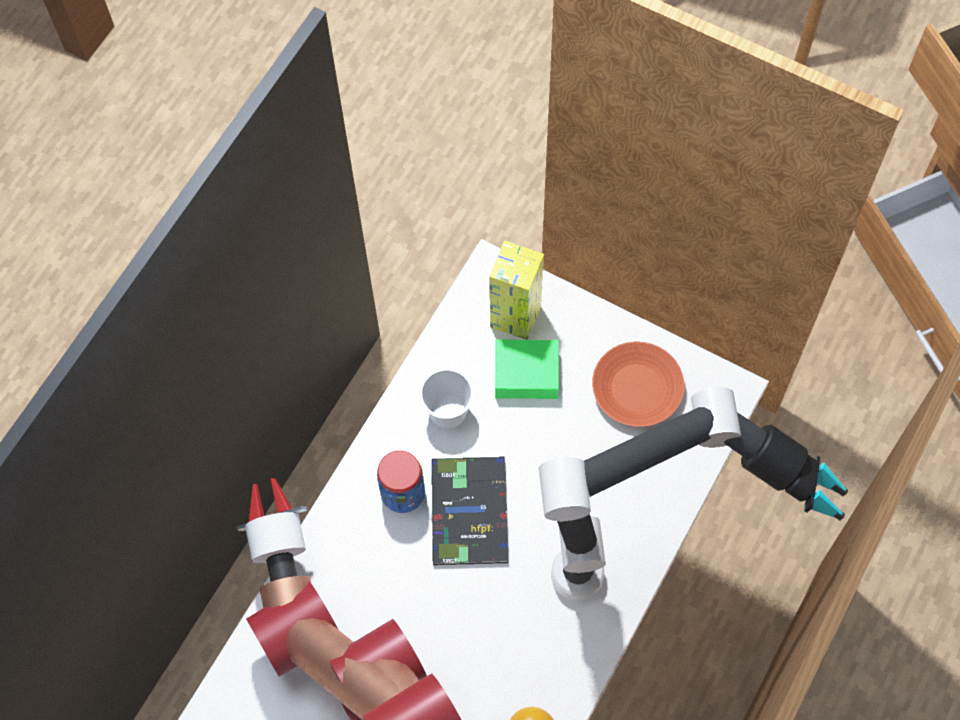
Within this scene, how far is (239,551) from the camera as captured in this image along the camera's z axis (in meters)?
3.257

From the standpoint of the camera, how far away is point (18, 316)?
11.427 ft

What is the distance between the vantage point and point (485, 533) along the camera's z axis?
2538 millimetres

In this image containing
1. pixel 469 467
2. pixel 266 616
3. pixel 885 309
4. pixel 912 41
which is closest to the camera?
pixel 266 616

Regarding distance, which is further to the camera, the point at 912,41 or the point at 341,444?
the point at 912,41

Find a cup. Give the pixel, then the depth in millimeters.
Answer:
[446,396], 2640 millimeters

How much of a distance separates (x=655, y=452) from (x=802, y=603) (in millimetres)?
1067

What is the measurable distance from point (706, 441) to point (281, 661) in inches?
27.09

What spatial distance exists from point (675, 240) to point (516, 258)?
53.3 cm

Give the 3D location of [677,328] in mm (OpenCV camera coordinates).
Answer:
(396, -63, 3272)

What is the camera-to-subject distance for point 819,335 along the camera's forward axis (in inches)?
135.46

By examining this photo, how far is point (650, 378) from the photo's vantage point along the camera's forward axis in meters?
2.648

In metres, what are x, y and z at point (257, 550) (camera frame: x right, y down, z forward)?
(-0.328, 0.281, 2.409)

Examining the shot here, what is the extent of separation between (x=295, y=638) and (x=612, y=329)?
2.442ft

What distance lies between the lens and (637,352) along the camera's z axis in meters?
2.656

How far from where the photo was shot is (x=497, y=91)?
369.1 cm

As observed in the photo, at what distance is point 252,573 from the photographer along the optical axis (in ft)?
10.666

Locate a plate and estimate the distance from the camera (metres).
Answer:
[638,383], 2.645 metres

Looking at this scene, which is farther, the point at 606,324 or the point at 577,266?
the point at 577,266
